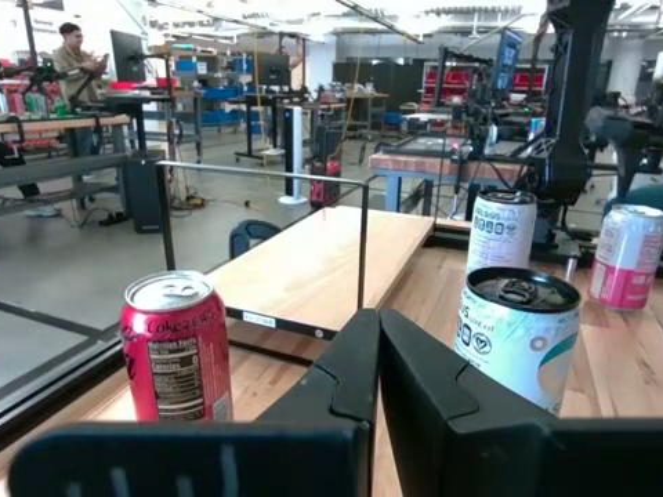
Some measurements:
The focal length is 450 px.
<question>To swap the places of the red can @ x=174, y=333 and the white-and-pink can @ x=634, y=222, which way in the image must the white-and-pink can @ x=634, y=222 move, left or right?</question>
<answer>left</answer>
<question>If the white-and-pink can @ x=634, y=222 and the red can @ x=174, y=333 were packed in a box in reverse order from how the photo shows them, which side would the white-and-pink can @ x=634, y=222 be on, left or right?</question>
<answer>left</answer>
<question>Relative to the white-and-pink can @ x=634, y=222, does the pale can @ x=518, y=312 belong to the foreground or the background of the shot?</question>
<answer>the foreground</answer>
<question>Which side edge of the image is the pale can @ x=518, y=312 not close to, left or right?</question>
<answer>left</answer>
<question>Does `assert z(the pale can @ x=518, y=312) >= z(the white-and-pink can @ x=634, y=222)` pass, with z the distance along the camera's optical axis?</question>
<answer>no</answer>
